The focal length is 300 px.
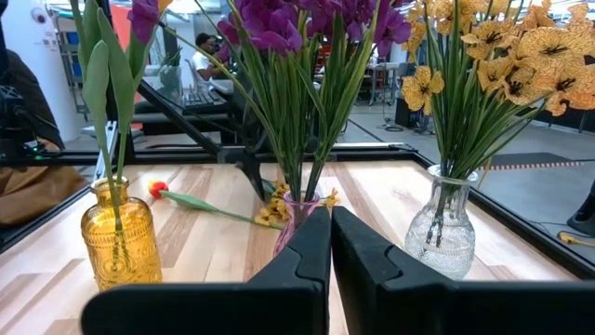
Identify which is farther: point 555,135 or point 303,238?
point 555,135

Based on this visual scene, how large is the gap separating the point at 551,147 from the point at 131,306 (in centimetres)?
525.0

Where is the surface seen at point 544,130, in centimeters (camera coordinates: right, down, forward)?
(407.5, -64.9, 496.7)

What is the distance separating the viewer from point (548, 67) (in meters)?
0.213

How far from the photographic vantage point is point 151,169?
71.3 centimetres

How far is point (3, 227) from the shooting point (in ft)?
2.501

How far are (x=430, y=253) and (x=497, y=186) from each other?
3157mm

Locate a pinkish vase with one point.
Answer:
[297, 216]

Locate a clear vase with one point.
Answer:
(446, 228)

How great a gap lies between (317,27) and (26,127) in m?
0.821

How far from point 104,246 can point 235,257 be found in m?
0.156

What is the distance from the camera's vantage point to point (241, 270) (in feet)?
1.229

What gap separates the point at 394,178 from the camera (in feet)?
2.258

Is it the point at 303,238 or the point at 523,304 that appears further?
the point at 303,238

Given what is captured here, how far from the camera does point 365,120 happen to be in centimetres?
486.5

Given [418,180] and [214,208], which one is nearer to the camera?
[214,208]

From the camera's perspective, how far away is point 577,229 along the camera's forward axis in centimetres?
222.1

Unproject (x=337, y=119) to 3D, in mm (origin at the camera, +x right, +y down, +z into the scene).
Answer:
(33, -44, 265)

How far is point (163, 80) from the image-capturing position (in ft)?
3.880
